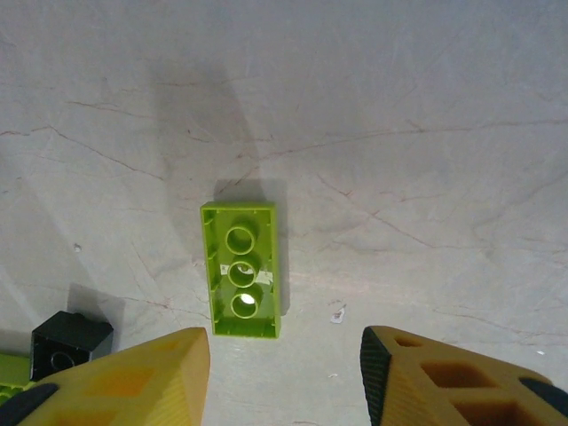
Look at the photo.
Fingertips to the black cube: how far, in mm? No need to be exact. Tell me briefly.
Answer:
Around 130 millimetres, I'd say.
